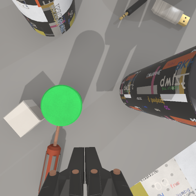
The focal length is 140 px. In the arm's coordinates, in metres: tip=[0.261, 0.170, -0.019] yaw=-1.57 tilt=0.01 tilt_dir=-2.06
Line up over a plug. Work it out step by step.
Plug: at (133, 8)
Where the gripper would land: (83, 136)
Offset right in the image ≈ 0.069 m
Offset up in the image ≈ 0.176 m
Image right, in the arm's axes = (cos(yaw), sin(yaw)) = (cos(-1.57), sin(-1.57)) = (0.001, -1.000)
Image up, in the arm's axes = (-sin(yaw), cos(yaw)) = (1.000, 0.001)
Move = offset right × image right + offset up × image up = 0.069 × (0.001, -1.000) + 0.176 × (1.000, 0.001) = (0.176, -0.069) m
New position = tip + move = (0.261, 0.170) + (0.176, -0.069) = (0.437, 0.101) m
Length of the move = √(0.176² + (-0.069)²) = 0.189 m
Lined up to begin with (within 0.02 m)? 0.189 ≥ 0.02, so no
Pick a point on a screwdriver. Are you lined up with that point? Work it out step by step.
Screwdriver: at (51, 159)
Where the gripper would land: (83, 136)
Offset right in the image ≈ -0.043 m
Offset up in the image ≈ -0.022 m
Image right, in the arm's axes = (cos(yaw), sin(yaw)) = (cos(-1.57), sin(-1.57)) = (0.001, -1.000)
Image up, in the arm's axes = (-sin(yaw), cos(yaw)) = (1.000, 0.001)
Move = offset right × image right + offset up × image up = -0.043 × (0.001, -1.000) + (-0.022) × (1.000, 0.001) = (-0.022, 0.043) m
New position = tip + move = (0.261, 0.170) + (-0.022, 0.043) = (0.239, 0.213) m
Length of the move = √((-0.022)² + 0.043²) = 0.048 m
Lined up (within 0.02 m)? 0.048 ≥ 0.02, so no
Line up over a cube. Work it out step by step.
Cube: at (24, 117)
Where the gripper would land: (83, 136)
Offset right in the image ≈ -0.070 m
Offset up in the image ≈ 0.034 m
Image right, in the arm's axes = (cos(yaw), sin(yaw)) = (cos(-1.57), sin(-1.57)) = (0.001, -1.000)
Image up, in the arm's axes = (-sin(yaw), cos(yaw)) = (1.000, 0.001)
Move = offset right × image right + offset up × image up = -0.070 × (0.001, -1.000) + 0.034 × (1.000, 0.001) = (0.034, 0.070) m
New position = tip + move = (0.261, 0.170) + (0.034, 0.070) = (0.295, 0.240) m
Length of the move = √(0.034² + 0.070²) = 0.078 m
Lined up to begin with (within 0.02 m)? 0.078 ≥ 0.02, so no
